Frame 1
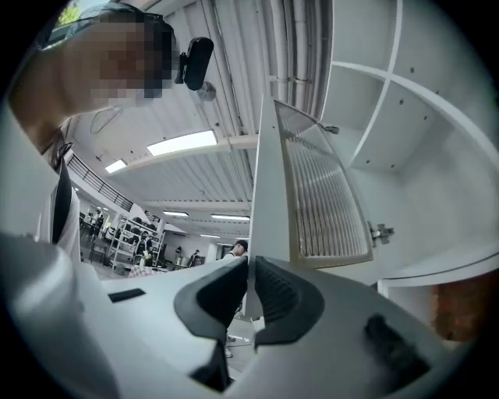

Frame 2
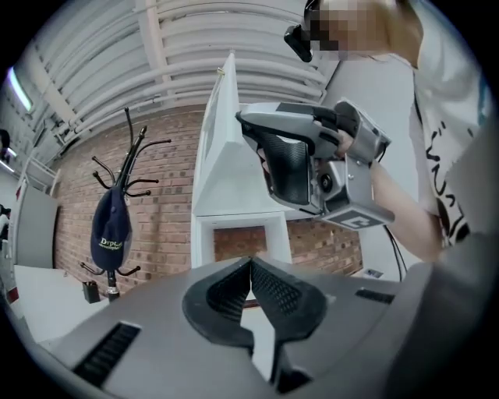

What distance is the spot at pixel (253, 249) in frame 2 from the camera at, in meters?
0.62 meters
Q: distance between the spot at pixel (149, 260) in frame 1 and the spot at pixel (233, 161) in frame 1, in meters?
4.11 meters
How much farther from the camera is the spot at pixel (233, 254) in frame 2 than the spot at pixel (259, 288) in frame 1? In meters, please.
0.51 meters
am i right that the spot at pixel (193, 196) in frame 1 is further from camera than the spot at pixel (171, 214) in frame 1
no
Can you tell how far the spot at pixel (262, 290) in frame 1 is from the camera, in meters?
0.09 meters
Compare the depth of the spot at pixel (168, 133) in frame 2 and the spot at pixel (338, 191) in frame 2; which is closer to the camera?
the spot at pixel (338, 191) in frame 2
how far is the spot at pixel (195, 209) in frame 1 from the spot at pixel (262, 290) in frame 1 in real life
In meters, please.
4.11 meters
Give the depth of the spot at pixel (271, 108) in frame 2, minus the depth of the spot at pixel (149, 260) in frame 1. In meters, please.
-2.76 meters
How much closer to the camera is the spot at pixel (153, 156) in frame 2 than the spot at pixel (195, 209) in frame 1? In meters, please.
2.97 meters
